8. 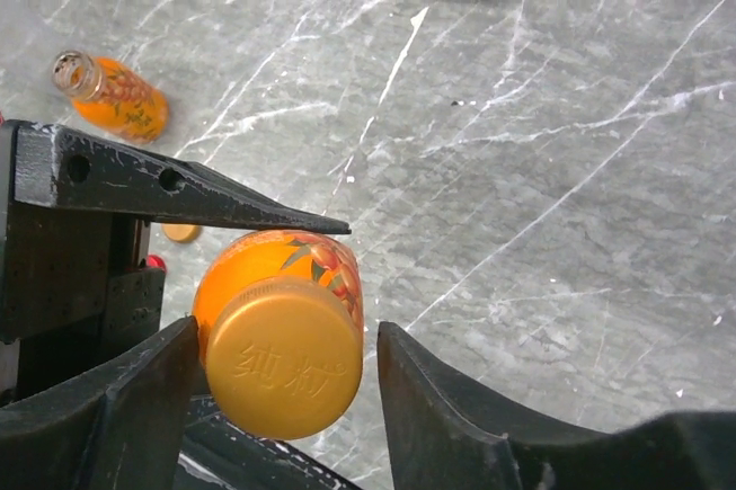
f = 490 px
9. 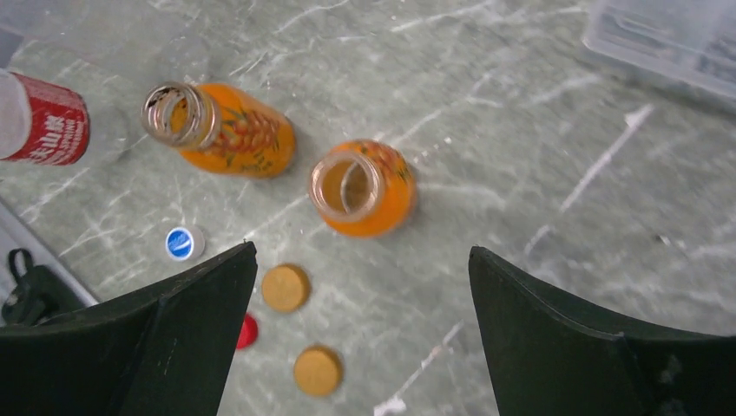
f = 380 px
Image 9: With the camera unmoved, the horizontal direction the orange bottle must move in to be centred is right.
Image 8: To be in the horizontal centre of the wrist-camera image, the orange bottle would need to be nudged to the right.
